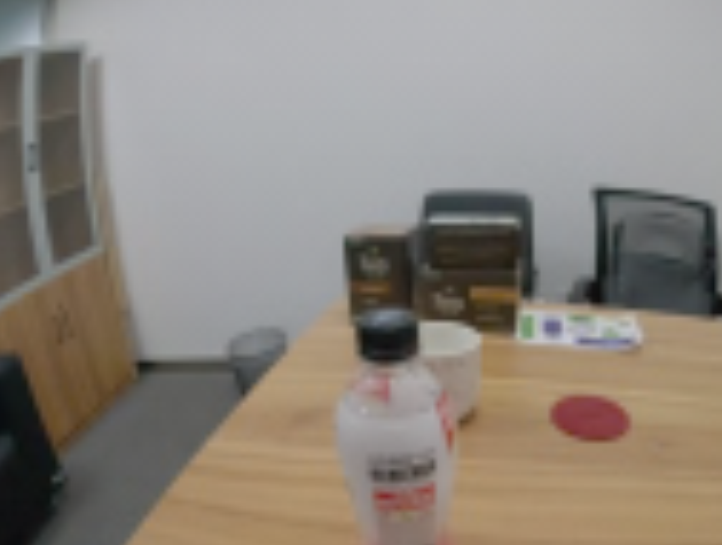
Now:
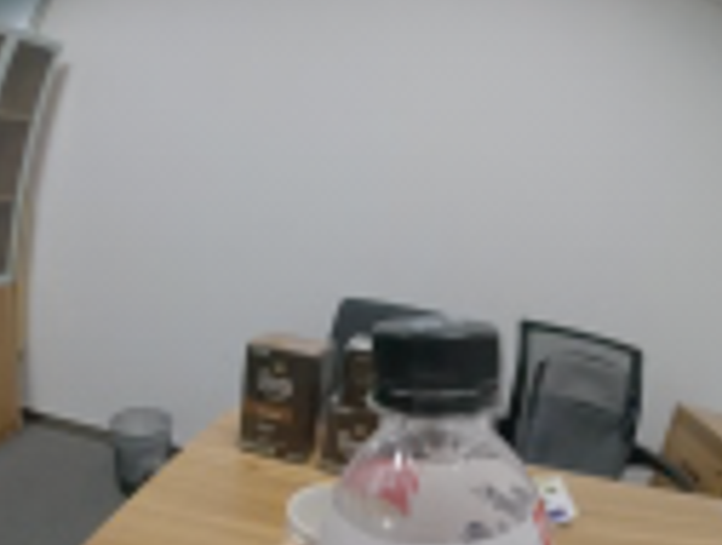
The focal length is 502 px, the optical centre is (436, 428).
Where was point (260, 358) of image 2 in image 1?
[357, 247]
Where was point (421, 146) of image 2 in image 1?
[466, 45]
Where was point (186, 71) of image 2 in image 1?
[220, 29]
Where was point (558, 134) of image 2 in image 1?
[594, 15]
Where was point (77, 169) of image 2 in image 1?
[138, 138]
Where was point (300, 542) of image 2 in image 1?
hidden
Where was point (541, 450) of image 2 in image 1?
[629, 304]
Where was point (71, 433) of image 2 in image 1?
[188, 369]
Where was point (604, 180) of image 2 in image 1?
[648, 51]
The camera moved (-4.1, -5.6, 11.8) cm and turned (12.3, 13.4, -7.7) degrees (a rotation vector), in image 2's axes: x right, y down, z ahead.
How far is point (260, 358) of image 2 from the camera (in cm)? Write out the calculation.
In image 1: (357, 247)
Lens distortion: too large to triangulate
Depth by eye ~ 59.3 cm
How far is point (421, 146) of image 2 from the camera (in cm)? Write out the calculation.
In image 1: (466, 45)
Lens distortion: too large to triangulate
Depth by eye ~ 159.8 cm
